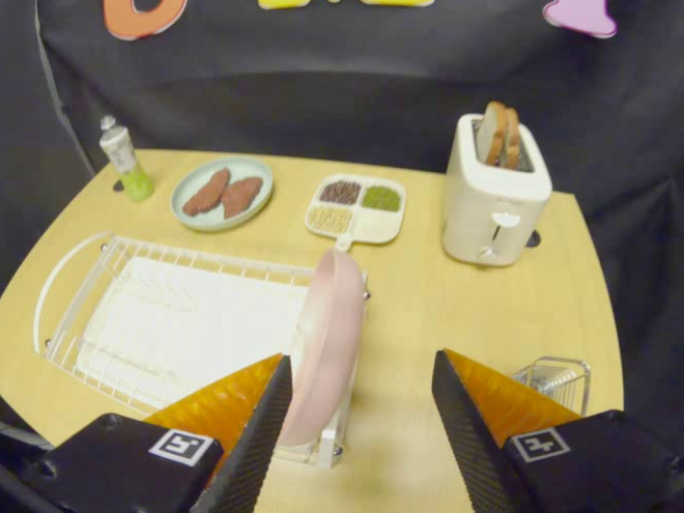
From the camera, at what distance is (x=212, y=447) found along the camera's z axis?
2.76 inches

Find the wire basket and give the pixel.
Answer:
[557, 378]

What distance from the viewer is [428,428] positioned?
13.04 inches

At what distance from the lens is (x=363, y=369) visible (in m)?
0.387

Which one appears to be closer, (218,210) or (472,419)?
(472,419)

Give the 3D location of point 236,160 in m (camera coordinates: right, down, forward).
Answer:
(-0.224, -0.227, 0.650)

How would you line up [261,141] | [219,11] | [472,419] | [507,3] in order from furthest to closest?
[261,141] → [219,11] → [507,3] → [472,419]

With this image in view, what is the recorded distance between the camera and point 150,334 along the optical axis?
0.403 metres

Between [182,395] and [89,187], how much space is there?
687mm

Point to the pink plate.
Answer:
[325, 345]

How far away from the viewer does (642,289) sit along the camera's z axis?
643mm

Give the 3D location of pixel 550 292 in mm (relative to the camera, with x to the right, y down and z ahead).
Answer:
(314, 70, 433)

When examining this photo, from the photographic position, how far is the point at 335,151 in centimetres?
73.9

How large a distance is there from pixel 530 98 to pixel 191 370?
803 millimetres

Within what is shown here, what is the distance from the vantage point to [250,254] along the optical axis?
50.9 centimetres

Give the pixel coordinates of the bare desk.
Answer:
[417, 304]

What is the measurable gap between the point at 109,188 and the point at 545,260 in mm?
942

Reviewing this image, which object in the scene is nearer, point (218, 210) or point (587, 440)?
point (587, 440)

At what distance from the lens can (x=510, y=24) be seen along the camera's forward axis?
408 millimetres

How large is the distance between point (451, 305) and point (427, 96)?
46.7 centimetres

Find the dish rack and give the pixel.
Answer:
(107, 304)
